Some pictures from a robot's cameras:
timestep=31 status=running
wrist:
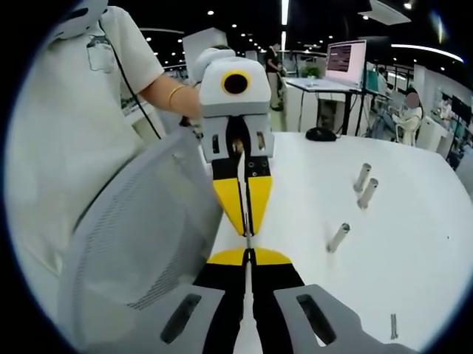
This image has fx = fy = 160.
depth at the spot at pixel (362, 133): 168.7 centimeters
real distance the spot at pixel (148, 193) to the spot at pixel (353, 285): 33.4 centimeters
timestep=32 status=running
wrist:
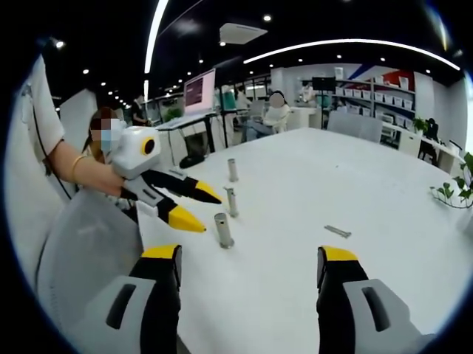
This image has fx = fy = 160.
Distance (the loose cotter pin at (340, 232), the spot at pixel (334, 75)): 576.2 centimeters
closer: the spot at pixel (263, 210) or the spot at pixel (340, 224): The spot at pixel (340, 224)
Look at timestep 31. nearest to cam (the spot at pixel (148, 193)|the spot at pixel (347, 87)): The spot at pixel (148, 193)
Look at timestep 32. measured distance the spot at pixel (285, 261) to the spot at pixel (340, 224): 13.8 centimeters
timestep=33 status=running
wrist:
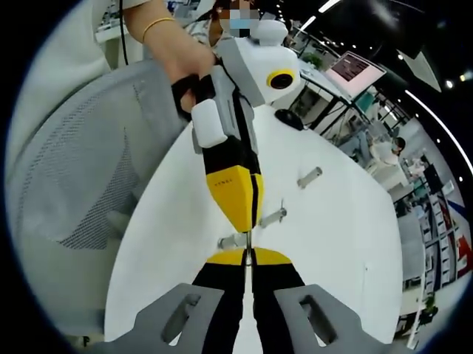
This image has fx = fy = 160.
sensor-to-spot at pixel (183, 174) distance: 25.1 centimeters
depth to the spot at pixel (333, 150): 53.9 centimeters
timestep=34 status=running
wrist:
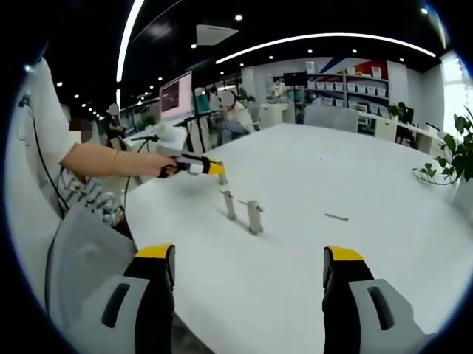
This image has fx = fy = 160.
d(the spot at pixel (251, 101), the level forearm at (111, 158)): 436.9 centimeters
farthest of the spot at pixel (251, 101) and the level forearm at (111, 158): The spot at pixel (251, 101)
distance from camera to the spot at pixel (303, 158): 53.2 centimeters
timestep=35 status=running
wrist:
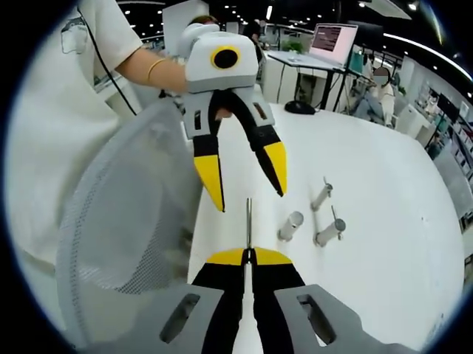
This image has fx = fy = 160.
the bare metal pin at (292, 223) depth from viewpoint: 17.2 centimeters
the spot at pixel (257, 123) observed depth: 14.5 centimeters
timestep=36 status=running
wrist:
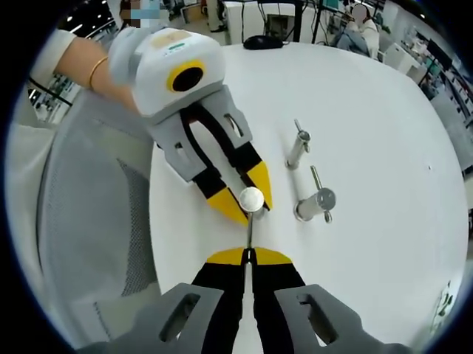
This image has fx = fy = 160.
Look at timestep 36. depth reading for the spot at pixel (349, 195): 17.4 centimeters
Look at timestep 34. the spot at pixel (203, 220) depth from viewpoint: 31.6 centimeters
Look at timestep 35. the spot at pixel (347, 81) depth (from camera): 141.8 centimeters
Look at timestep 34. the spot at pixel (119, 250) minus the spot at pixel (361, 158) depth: -27.3 centimeters
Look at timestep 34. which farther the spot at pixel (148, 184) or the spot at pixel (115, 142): The spot at pixel (115, 142)
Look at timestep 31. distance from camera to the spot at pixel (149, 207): 20.4 centimeters
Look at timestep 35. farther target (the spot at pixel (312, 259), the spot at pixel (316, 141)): The spot at pixel (316, 141)
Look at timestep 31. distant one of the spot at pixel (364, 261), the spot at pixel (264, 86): The spot at pixel (364, 261)
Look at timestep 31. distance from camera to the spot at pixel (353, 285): 14.5 centimeters
